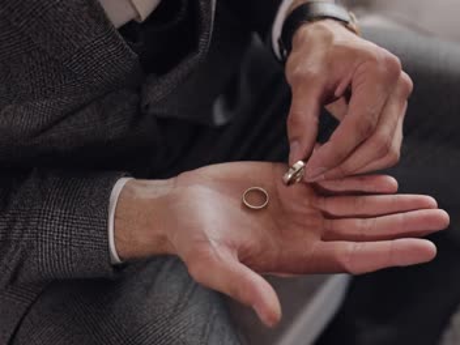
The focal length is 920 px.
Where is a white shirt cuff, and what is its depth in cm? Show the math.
Location: (113, 218)
Edges: (111, 263), (120, 178)
Size in pixels = √((120 - 111)² + (263 - 178)²) = 85 px
Real size ≈ 6.5 cm
Depth = focal length × real size / size in pixels = 920 × 6.5 / 85 = 70.4 cm
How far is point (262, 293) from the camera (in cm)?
59.5
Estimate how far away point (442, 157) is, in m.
0.825
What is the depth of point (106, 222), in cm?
68.8
